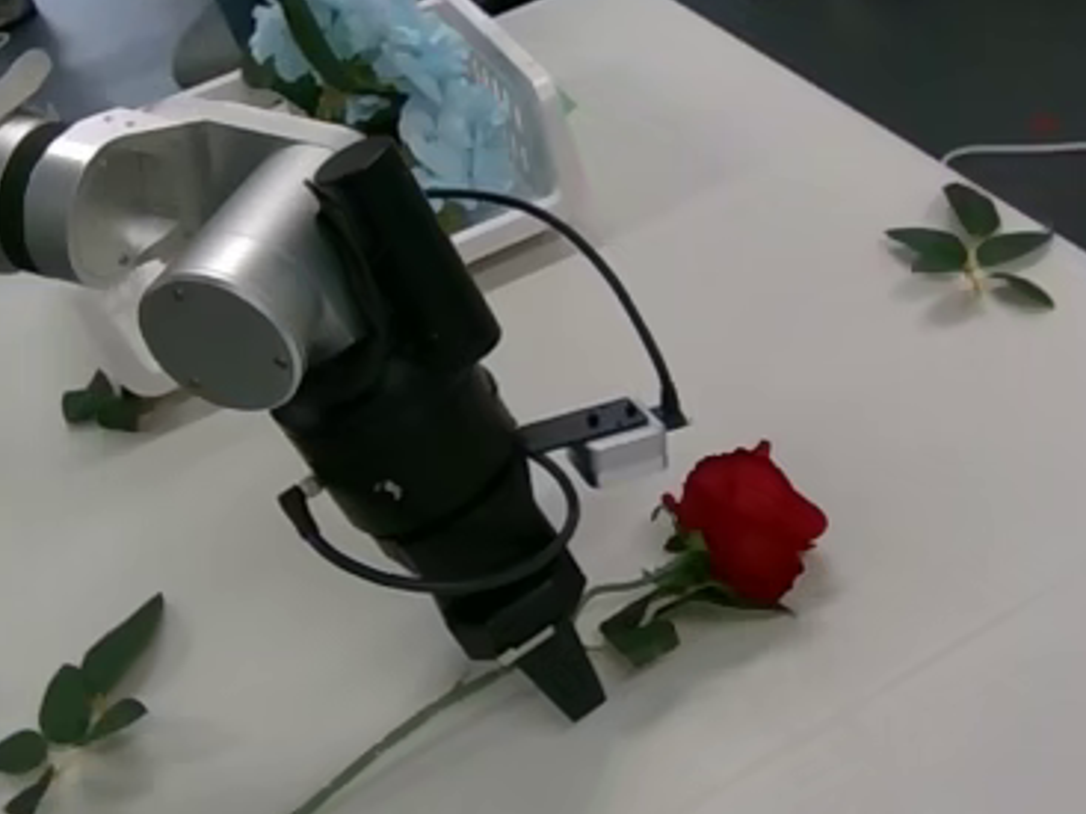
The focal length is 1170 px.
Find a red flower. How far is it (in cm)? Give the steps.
Position in the image: (753, 525)
Edges: (703, 463), (796, 578)
Span in the image = sqrt((796 - 703)^2 + (578 - 463)^2) = 148 px
Actual span ≈ 7.5 cm
Distance = focal length * actual span / span in the image = 1170 * 7.5 / 148 = 59.3 cm
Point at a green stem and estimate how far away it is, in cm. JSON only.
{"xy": [480, 682], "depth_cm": 60.0}
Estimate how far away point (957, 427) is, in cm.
67.0
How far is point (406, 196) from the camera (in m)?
0.442
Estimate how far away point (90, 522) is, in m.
0.764
